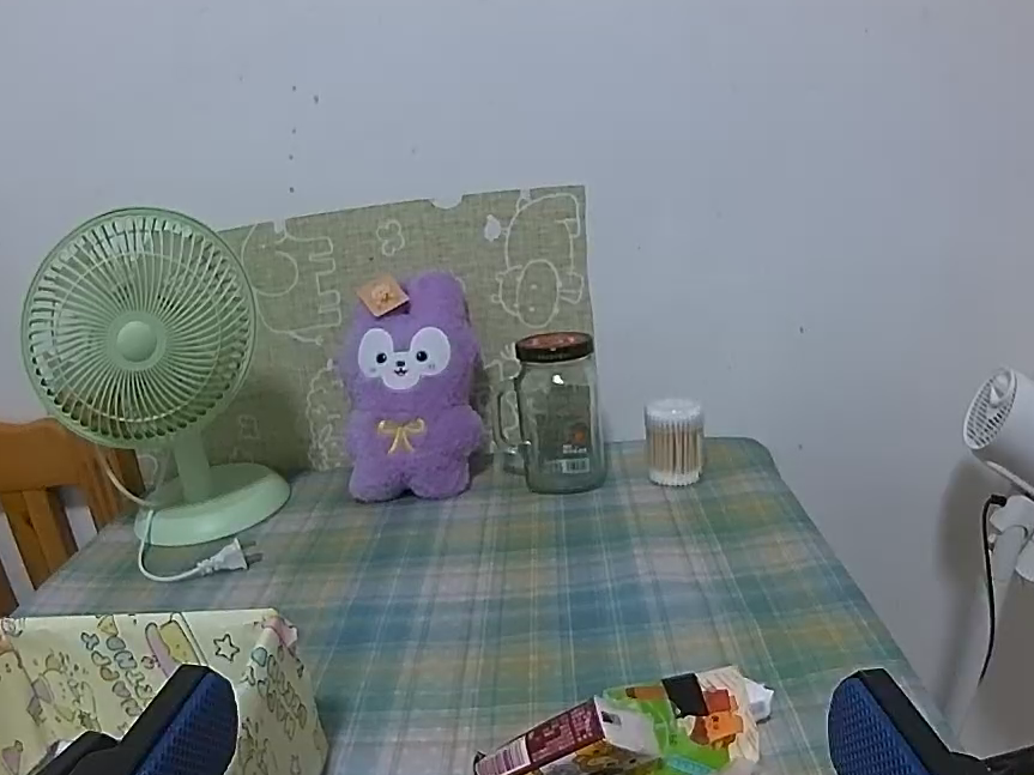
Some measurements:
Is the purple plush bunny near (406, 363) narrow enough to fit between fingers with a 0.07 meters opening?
No
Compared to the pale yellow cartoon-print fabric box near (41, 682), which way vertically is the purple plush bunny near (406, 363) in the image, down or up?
Up
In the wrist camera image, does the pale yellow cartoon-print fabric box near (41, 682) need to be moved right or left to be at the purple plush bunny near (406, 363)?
Right
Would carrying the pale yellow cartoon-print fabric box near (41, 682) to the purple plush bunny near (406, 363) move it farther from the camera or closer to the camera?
Farther
